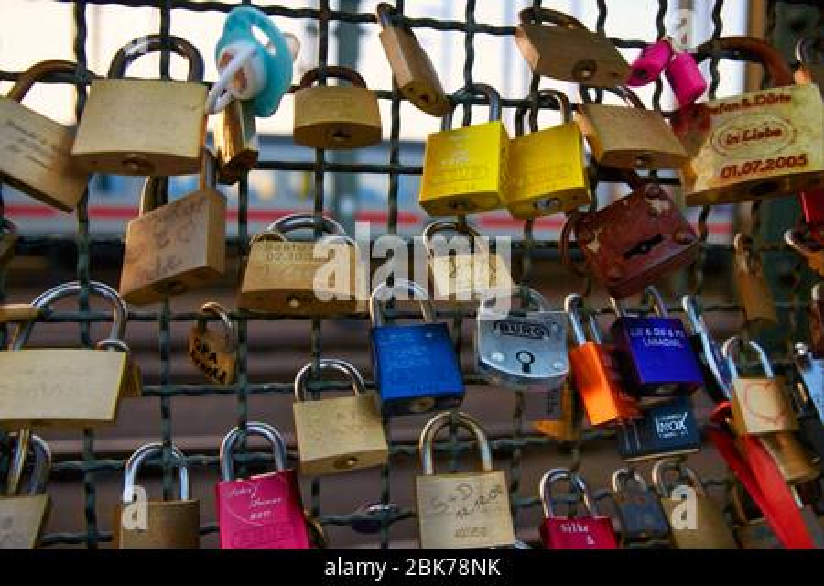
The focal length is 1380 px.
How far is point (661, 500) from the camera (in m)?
0.707
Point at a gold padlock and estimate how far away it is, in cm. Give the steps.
Pixel: (174, 240)
Edge pixels: (136, 304), (213, 156)
Size in pixels = sqrt((213 - 136)**2 + (304 - 156)**2) = 167 px
Real size ~ 7.4 cm
Depth = focal length * real size / size in pixels = 1380 * 7.4 / 167 = 61.1 cm
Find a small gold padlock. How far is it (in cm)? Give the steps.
Pixel: (336, 112)
Edge pixels: (295, 101), (379, 123)
Size in pixels = sqrt((379 - 295)**2 + (123 - 101)**2) = 87 px
Real size ~ 4.1 cm
Depth = focal length * real size / size in pixels = 1380 * 4.1 / 87 = 65.0 cm
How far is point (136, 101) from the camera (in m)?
0.606
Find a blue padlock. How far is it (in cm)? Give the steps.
Pixel: (412, 358)
Edge pixels: (385, 282), (429, 411)
Size in pixels = sqrt((429 - 385)**2 + (411 - 282)**2) = 136 px
Real size ~ 6.2 cm
Depth = focal length * real size / size in pixels = 1380 * 6.2 / 136 = 62.9 cm
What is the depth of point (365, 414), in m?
0.641
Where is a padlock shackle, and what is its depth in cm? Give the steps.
Pixel: (154, 48)
Edge pixels: (114, 55), (202, 55)
Size in pixels = 202 - 114 = 88 px
Real size ~ 4.1 cm
Depth = focal length * real size / size in pixels = 1380 * 4.1 / 88 = 64.3 cm
